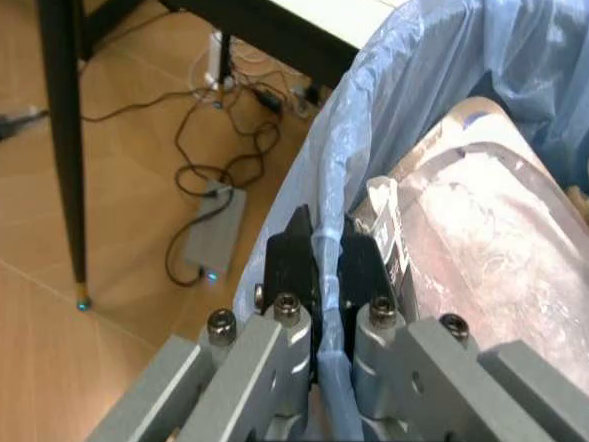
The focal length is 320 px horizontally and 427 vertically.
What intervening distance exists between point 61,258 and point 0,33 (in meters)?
0.844

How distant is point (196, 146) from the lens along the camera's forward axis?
1.200m

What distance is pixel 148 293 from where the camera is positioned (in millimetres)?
905

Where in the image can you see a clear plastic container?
(491, 245)

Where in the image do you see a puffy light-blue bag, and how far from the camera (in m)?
[453,75], 0.162 m

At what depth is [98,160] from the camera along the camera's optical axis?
1064mm

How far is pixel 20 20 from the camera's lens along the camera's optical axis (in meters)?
1.271

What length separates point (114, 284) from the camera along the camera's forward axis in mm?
892

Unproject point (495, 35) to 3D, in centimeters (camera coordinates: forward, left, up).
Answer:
(15.4, -9.5, 6.6)

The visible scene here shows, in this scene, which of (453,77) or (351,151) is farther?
(453,77)

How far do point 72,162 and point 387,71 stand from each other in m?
0.612

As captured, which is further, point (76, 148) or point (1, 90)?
point (1, 90)

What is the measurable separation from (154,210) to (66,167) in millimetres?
467

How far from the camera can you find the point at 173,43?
56.65 inches

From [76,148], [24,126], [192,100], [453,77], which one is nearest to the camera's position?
[453,77]

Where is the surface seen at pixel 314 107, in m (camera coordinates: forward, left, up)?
(1.440, -0.088, 0.376)

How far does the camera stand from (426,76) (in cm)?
15.5

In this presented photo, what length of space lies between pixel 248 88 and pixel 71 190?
0.946 metres

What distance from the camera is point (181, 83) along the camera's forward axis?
133.5cm
